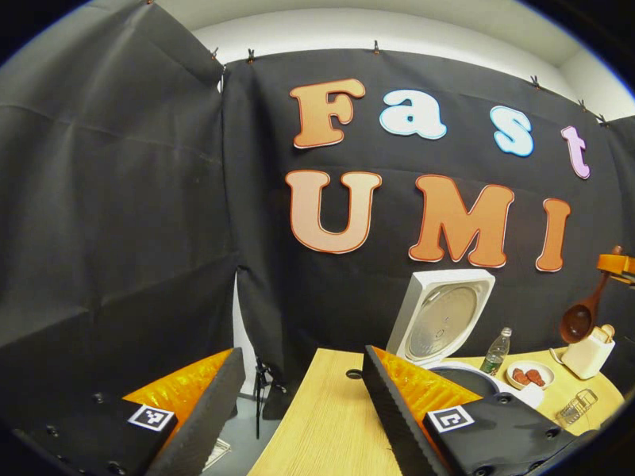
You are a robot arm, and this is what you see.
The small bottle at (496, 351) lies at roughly 509 millimeters from the camera.
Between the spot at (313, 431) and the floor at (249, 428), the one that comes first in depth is the spot at (313, 431).
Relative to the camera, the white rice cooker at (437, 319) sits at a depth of 439 millimeters.
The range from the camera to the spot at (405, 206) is 790 millimeters.
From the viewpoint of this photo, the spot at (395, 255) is 820 millimeters away.
